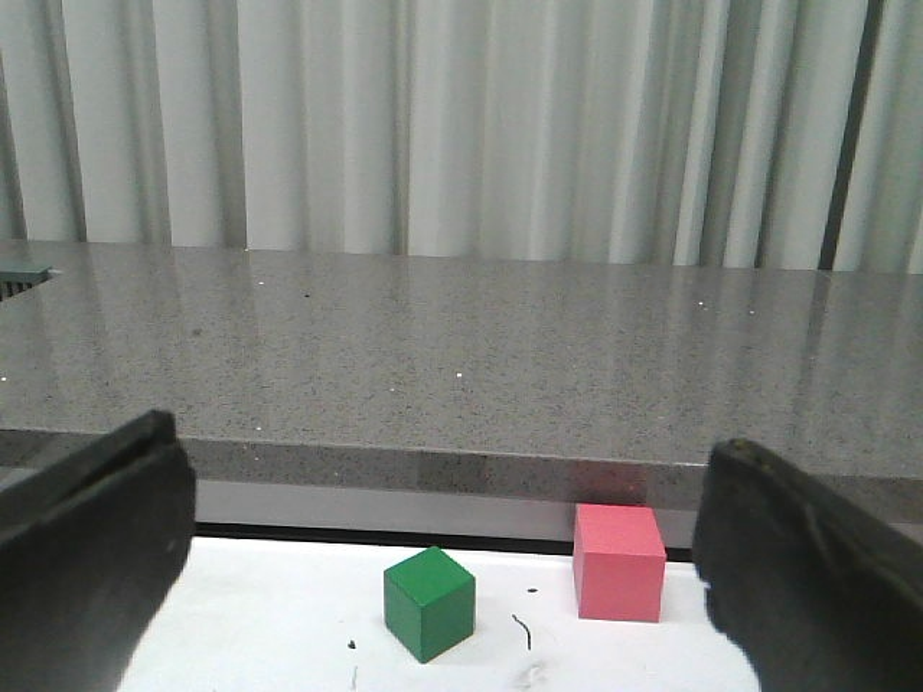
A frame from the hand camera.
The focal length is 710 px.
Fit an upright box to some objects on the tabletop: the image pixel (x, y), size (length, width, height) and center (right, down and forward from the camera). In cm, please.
1. green cube: [429, 597]; [4.8, 4.7, 5.0]; [-2.4, 18.8, 51.7] cm

